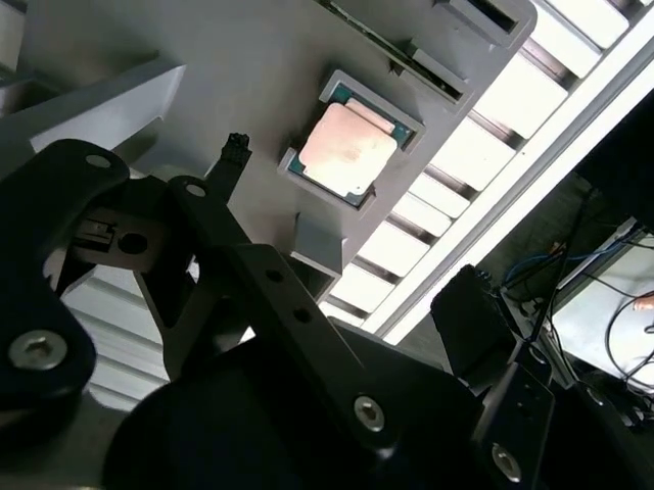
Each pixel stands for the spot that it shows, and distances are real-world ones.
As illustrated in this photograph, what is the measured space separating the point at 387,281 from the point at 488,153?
11.1 cm

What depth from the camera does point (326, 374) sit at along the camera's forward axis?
6.6 cm

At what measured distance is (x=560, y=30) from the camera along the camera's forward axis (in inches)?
8.04

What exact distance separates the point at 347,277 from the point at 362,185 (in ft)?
0.28

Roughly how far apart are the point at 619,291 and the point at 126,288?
4.423 feet

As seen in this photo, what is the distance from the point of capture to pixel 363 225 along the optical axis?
26.0 cm

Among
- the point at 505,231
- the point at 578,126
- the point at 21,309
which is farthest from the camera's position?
the point at 505,231

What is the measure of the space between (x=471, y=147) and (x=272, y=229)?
0.13 meters

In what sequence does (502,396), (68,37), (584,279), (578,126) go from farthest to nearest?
(584,279) > (578,126) > (68,37) > (502,396)

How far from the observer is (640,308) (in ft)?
4.00

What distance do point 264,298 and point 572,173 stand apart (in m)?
1.28

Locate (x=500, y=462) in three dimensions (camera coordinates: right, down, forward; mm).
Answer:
(28, 36, 65)

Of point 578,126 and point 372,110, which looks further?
point 578,126

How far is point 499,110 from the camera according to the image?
8.91 inches

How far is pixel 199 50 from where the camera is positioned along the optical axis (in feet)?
0.68

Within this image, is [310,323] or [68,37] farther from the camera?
[68,37]

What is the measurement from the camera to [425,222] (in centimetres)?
26.7

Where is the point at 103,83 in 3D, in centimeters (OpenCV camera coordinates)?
(-8.5, -6.1, 15.4)

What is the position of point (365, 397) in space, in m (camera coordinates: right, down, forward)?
(0.007, 0.025, 0.066)

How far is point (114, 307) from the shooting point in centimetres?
31.1

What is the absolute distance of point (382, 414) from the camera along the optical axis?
65 millimetres

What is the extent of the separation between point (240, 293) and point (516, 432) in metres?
0.06

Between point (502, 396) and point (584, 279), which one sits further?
point (584, 279)
